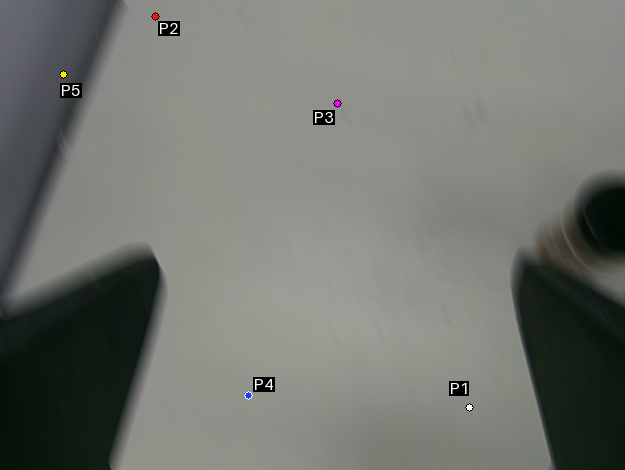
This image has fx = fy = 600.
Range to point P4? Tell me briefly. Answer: Depth: 39.4 cm.
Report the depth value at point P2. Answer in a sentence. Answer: Point P2 sits about 46.7 cm away.
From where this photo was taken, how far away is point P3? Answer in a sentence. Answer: The camera is 42.9 cm from point P3.
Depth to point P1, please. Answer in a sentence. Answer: The depth is 37.2 cm.
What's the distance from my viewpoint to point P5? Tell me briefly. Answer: Maybe 49.0 cm.
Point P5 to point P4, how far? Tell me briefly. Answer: Roughly 29.7 cm.
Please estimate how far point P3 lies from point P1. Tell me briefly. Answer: ~22.4 cm
